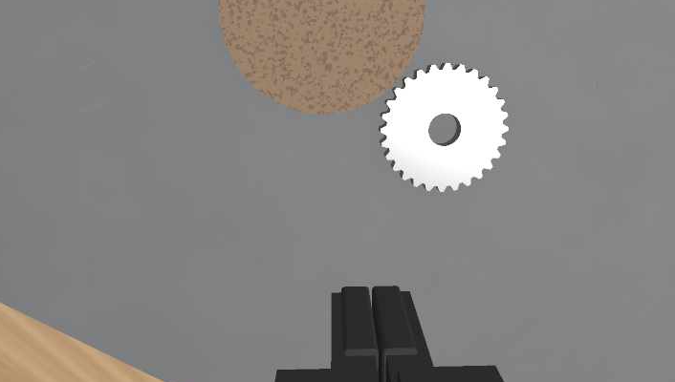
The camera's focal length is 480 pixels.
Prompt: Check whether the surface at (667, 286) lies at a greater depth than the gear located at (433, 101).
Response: Yes.

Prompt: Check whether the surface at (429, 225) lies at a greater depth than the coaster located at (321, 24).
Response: Yes.

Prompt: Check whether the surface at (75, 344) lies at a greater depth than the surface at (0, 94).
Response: Yes.

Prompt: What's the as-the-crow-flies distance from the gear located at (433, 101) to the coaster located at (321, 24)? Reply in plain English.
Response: The coaster located at (321, 24) lies at a distance from the gear located at (433, 101) of about 5.9 cm.

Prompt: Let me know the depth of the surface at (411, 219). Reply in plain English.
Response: The surface at (411, 219) lies at roughly 23.5 cm from the camera.

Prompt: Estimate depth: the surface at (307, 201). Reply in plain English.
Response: Seen from the camera, the surface at (307, 201) lies at a depth of 23.0 cm.

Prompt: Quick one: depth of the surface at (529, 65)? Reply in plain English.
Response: The camera's distance to the surface at (529, 65) comes out to 21.8 cm.

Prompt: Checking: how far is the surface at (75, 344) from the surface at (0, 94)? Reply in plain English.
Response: Between the surface at (75, 344) and the surface at (0, 94), the distance is 12.5 cm.

